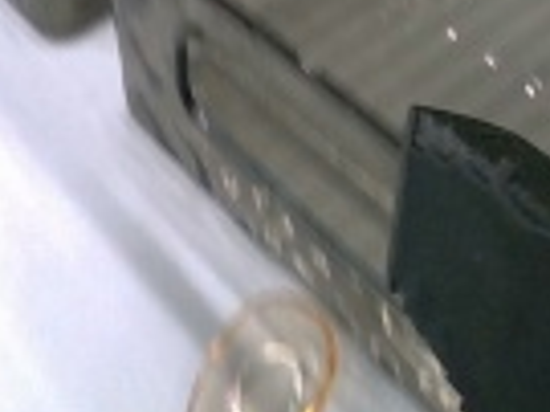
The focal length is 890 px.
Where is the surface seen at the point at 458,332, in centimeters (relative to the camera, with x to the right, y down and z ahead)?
(1.7, 1.2, 9.2)

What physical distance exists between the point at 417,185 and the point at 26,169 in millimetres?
170

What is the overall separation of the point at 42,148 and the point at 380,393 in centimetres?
11.0

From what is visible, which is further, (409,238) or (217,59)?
(217,59)

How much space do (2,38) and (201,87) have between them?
9.8 cm

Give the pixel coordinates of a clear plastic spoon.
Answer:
[254, 397]

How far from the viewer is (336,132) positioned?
0.169 metres

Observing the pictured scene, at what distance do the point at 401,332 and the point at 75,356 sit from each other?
0.247 feet

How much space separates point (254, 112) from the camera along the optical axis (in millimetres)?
199

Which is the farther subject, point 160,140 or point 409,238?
point 160,140

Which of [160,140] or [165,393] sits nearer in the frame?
[165,393]

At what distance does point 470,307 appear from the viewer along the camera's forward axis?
0.295 ft

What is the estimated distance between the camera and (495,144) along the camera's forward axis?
9.2cm

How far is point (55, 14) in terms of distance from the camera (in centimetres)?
26.1

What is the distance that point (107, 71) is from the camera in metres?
0.264

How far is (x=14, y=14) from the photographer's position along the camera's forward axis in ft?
0.908

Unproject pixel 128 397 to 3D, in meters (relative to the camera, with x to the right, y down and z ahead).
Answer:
(-0.034, 0.045, 0.210)

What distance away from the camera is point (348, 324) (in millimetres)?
217
